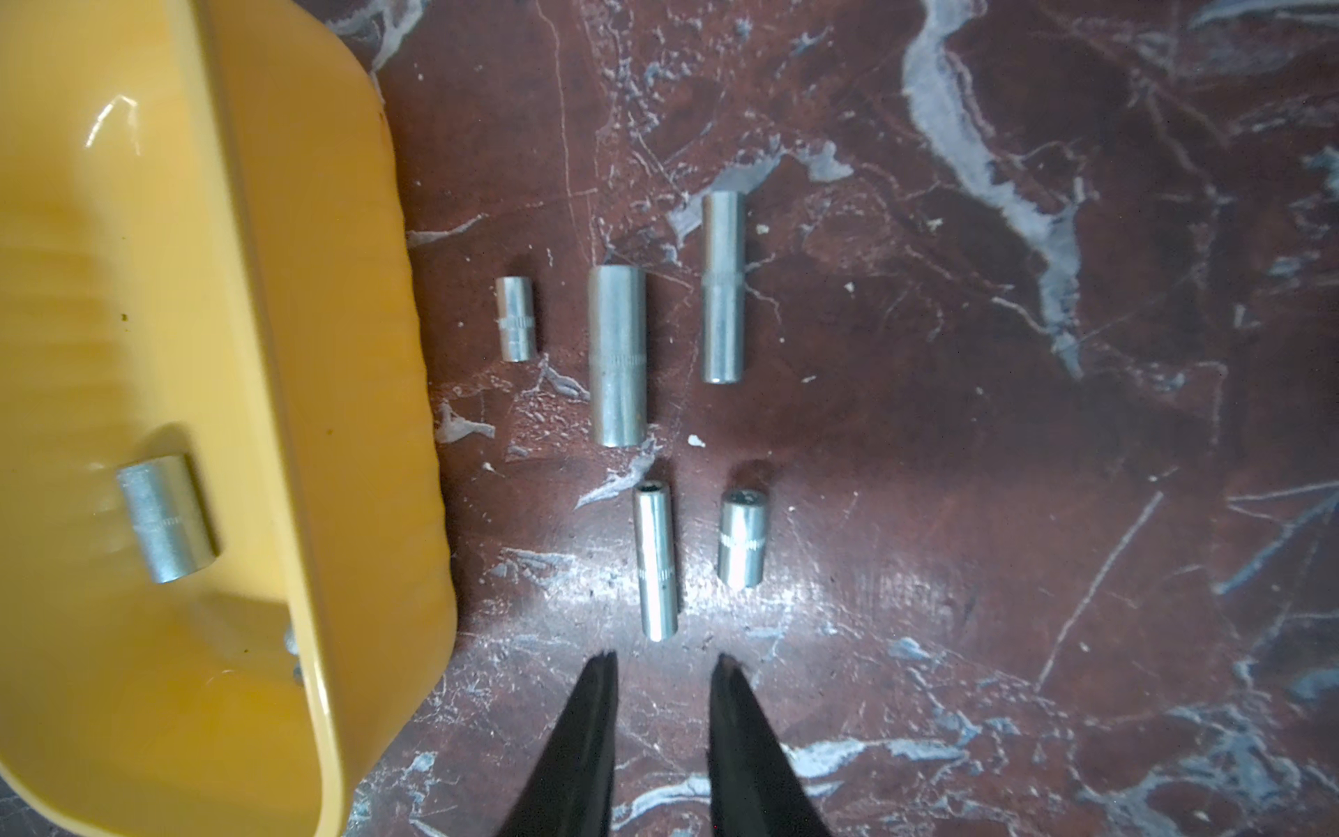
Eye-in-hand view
- How wide must the gripper open to fit around the long socket located at column 616, row 289?
- about 1.6 centimeters
